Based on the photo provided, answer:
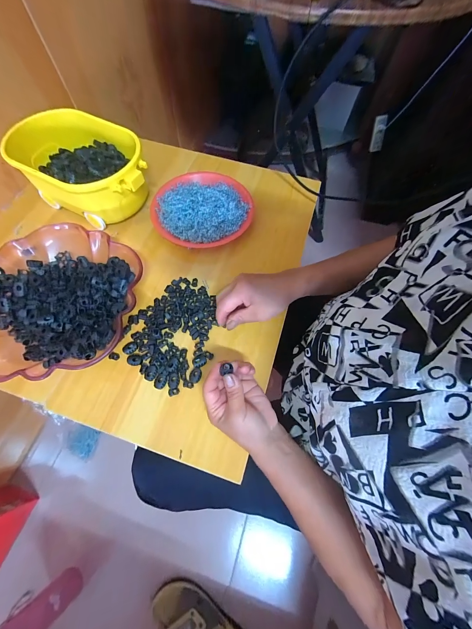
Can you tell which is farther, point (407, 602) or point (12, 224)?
point (12, 224)

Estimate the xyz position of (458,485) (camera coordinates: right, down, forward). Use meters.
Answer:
(0.139, 0.107, 0.153)

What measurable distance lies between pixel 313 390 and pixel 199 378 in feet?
0.56

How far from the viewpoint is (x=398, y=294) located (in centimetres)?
22.6

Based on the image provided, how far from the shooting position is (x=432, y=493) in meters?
0.16

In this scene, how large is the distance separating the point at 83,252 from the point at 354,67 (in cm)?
141.6

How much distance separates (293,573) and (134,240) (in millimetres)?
927

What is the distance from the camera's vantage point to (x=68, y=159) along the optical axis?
1.497 ft

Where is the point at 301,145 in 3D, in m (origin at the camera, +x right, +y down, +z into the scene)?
(0.341, -0.887, 1.280)

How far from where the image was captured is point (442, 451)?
16.2 centimetres

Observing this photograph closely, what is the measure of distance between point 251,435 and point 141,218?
17.81 inches

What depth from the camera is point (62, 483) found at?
0.75m

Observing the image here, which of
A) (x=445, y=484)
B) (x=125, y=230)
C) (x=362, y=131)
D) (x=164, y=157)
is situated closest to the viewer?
(x=445, y=484)

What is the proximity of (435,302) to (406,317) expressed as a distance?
2.3cm

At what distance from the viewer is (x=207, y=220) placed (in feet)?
1.52

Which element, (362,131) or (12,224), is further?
(362,131)

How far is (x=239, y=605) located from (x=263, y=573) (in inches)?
3.38

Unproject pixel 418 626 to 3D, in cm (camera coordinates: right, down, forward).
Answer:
(12.3, 21.0, 16.5)

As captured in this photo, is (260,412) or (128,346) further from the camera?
(128,346)

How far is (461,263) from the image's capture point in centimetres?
19.2

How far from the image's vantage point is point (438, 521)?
0.518ft

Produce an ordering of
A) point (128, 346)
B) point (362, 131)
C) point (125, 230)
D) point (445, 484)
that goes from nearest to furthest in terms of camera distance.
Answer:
1. point (445, 484)
2. point (128, 346)
3. point (125, 230)
4. point (362, 131)

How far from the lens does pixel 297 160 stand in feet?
4.36
